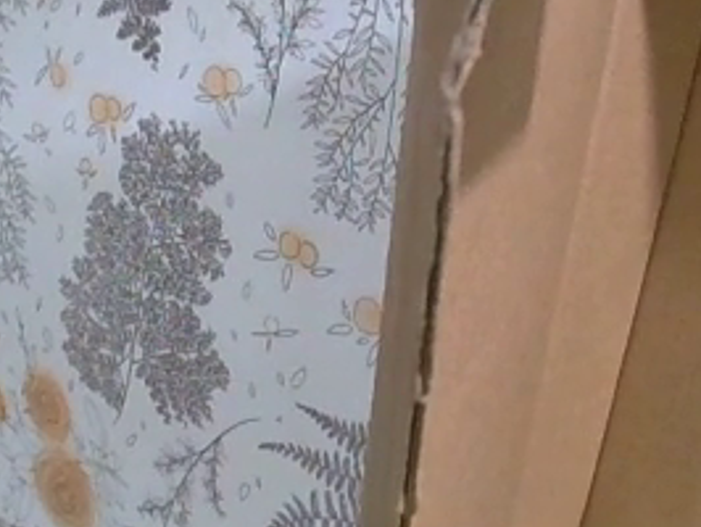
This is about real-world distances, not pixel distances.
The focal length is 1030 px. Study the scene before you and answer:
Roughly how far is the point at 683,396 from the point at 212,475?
20.4 cm

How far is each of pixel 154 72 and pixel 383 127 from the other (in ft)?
0.320

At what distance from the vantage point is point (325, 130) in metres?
0.331

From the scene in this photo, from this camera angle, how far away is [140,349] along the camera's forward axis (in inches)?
16.08

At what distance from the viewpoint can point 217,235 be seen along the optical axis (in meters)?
0.369

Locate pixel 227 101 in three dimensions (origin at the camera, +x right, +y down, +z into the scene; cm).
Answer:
(-4.2, -5.5, 35.0)

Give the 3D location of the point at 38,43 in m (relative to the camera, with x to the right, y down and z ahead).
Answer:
(-0.121, -0.085, 0.397)

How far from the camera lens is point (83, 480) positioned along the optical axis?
1.483 feet

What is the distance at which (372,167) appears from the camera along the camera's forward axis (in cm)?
32.4

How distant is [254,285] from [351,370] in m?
0.047

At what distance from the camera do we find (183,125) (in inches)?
14.36

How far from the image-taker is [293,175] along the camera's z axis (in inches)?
13.49

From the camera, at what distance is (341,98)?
324 mm

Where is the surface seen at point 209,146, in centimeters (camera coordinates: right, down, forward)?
(-4.9, -4.1, 36.0)

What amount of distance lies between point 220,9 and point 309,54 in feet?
0.127

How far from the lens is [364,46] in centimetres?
31.4

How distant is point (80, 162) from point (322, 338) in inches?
4.91
